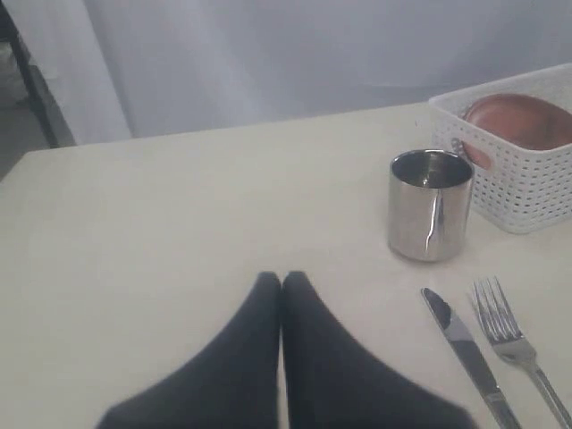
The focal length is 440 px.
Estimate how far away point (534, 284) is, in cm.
34.6
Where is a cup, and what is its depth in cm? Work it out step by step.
Position in the image: (430, 179)
Edges: (423, 260), (433, 149)
Size in the image = √((433 - 423)² + (260 - 149)²) = 111 px
Physical size ≈ 9.5 cm
Depth = focal length · physical size / size in the image = 440 · 9.5 / 111 = 37.7 cm
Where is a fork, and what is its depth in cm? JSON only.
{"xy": [497, 321], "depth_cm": 31.6}
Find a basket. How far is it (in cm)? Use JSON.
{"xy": [523, 194], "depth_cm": 37.0}
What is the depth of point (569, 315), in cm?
31.8
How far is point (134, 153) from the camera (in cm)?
61.2
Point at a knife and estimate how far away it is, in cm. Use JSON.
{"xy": [451, 325], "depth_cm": 31.6}
